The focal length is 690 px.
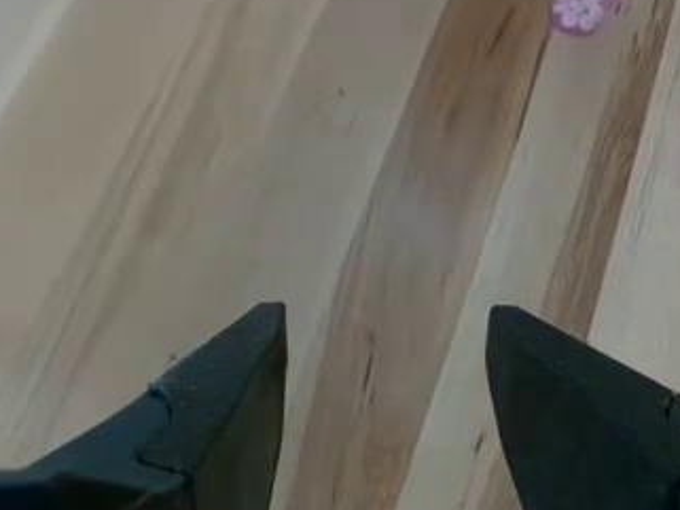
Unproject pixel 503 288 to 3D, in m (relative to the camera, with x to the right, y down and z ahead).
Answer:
(0.057, 0.012, 0.240)

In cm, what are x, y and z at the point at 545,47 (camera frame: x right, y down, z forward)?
(8.0, -8.1, 26.5)

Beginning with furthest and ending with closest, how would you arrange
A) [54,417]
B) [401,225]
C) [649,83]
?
[649,83]
[401,225]
[54,417]

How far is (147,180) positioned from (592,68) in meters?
0.174

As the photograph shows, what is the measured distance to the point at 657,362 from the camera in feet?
0.778

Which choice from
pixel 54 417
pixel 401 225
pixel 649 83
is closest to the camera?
pixel 54 417

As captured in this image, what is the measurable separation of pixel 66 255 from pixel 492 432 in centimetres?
15.4

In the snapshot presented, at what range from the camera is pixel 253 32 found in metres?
0.258

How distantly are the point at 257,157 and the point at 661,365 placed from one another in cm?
15.8

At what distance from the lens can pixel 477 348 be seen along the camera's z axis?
9.22 inches

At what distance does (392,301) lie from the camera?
23.6 centimetres

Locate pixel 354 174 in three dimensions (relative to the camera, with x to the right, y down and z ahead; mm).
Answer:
(5, -29, 247)

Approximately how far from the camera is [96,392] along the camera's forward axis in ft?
0.730

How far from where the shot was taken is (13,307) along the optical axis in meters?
0.227

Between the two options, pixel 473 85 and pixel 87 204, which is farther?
pixel 473 85

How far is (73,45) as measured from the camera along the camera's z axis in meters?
0.252

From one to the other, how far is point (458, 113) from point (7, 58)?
0.554ft

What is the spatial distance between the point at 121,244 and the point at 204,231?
0.028m

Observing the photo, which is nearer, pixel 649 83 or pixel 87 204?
pixel 87 204

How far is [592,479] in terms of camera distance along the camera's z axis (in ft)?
0.247

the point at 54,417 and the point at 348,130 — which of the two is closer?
the point at 54,417

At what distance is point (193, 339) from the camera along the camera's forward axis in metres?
0.229

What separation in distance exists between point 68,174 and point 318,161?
8.8 cm
